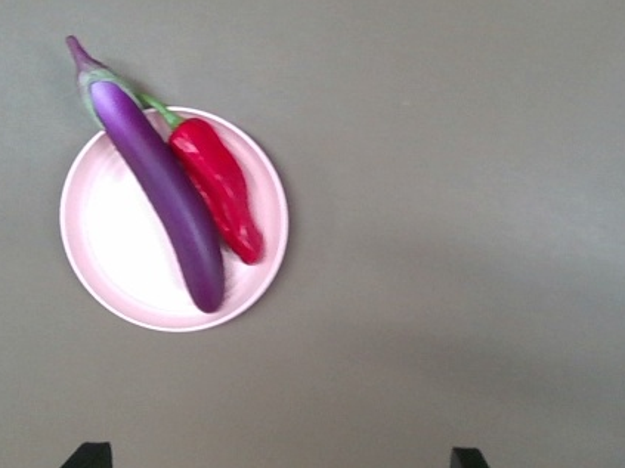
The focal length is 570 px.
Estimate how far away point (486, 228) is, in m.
0.54
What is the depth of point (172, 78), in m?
0.52
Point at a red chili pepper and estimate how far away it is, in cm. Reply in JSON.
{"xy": [210, 163], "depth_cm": 48.0}
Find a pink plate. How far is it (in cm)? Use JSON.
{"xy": [117, 247], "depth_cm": 52.5}
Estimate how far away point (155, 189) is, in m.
0.47
